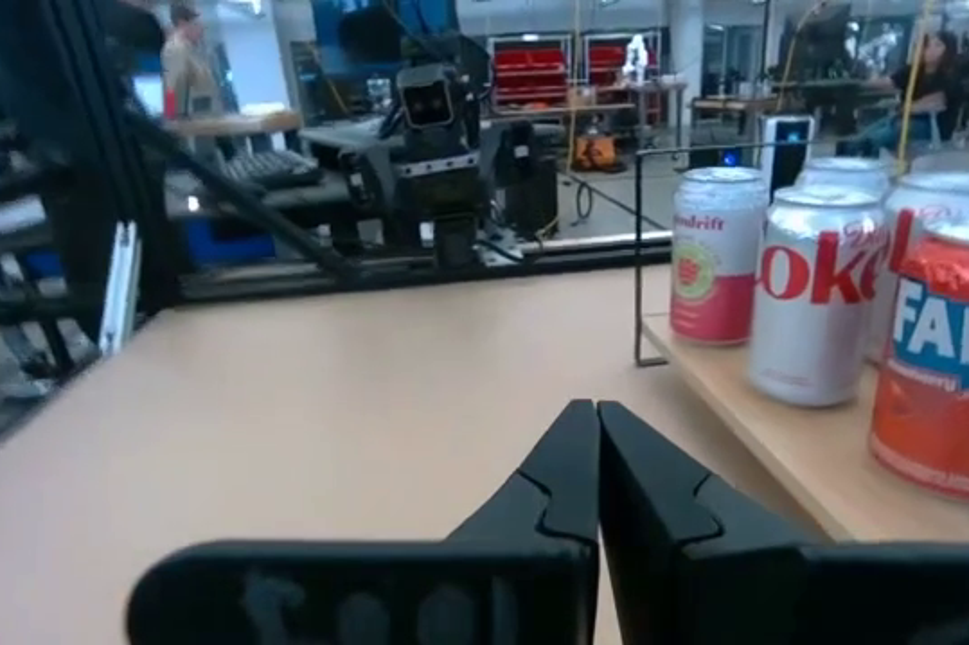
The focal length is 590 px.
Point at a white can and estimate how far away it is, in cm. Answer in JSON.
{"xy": [824, 236], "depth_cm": 30.2}
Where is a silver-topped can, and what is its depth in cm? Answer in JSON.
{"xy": [932, 198], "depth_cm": 33.4}
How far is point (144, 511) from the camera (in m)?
0.35
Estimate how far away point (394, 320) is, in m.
0.64
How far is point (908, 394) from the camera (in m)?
0.26
